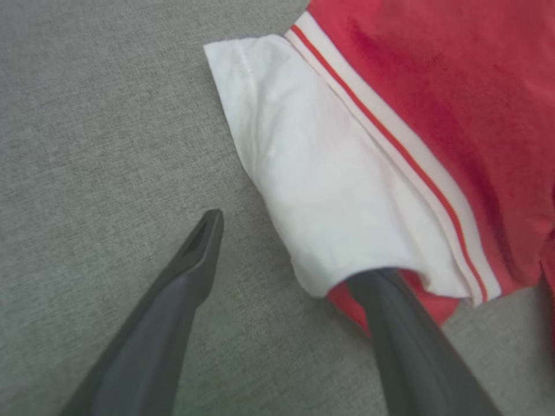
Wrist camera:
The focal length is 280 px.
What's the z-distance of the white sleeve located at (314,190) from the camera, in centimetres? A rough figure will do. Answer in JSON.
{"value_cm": 10}

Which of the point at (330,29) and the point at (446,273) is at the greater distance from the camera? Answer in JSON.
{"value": "point at (330,29)"}

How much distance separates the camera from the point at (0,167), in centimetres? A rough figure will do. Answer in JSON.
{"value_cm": 10}

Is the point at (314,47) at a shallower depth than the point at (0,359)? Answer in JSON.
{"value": false}

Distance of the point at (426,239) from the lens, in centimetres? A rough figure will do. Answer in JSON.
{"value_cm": 12}

